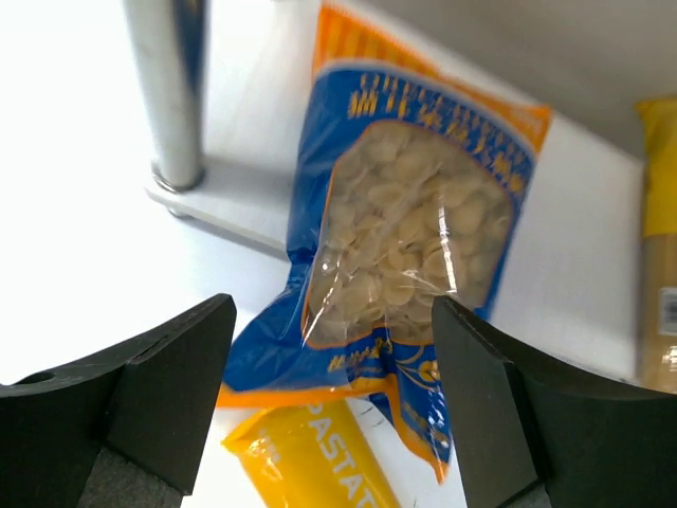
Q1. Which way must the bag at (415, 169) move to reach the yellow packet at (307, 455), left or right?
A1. left

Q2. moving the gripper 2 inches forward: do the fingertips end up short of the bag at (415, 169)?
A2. yes

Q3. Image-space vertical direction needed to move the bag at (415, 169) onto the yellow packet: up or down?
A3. down

